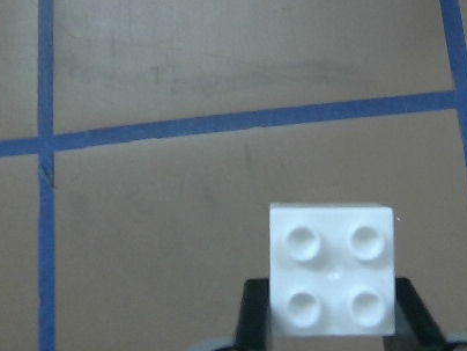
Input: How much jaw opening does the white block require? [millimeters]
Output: 31
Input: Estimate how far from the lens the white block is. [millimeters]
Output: 136
